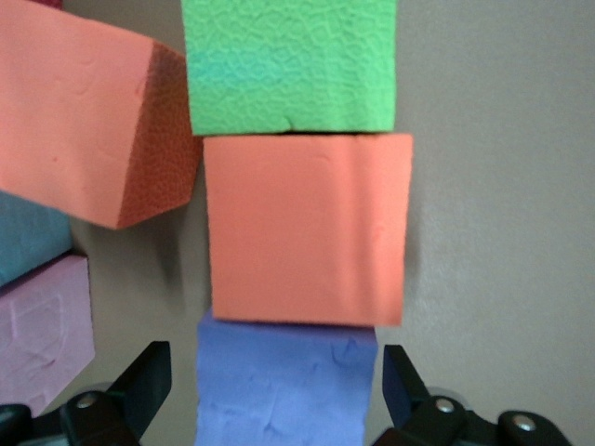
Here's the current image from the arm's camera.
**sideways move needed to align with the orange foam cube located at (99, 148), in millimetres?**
51 left

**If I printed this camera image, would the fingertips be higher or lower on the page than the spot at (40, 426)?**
Higher

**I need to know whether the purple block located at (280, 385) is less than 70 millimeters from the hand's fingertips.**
Yes

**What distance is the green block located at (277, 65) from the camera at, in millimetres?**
98

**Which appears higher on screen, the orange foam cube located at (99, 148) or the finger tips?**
The orange foam cube located at (99, 148)

